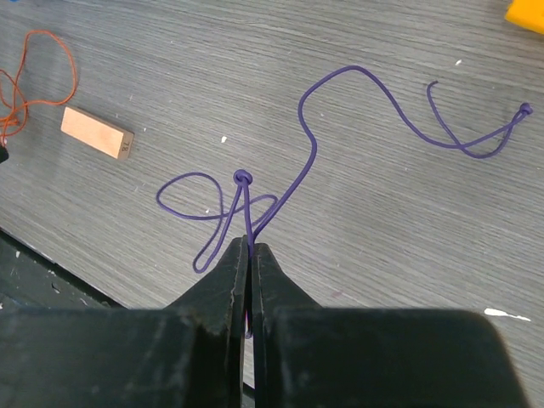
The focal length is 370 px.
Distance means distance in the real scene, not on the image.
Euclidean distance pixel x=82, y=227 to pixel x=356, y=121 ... 28 cm
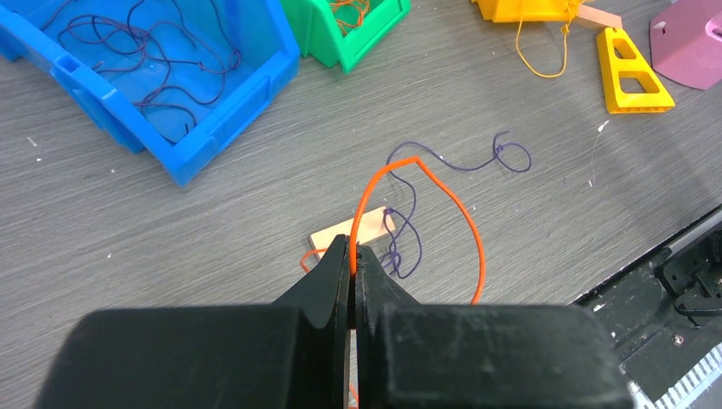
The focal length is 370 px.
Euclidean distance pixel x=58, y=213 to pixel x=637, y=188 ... 59 cm
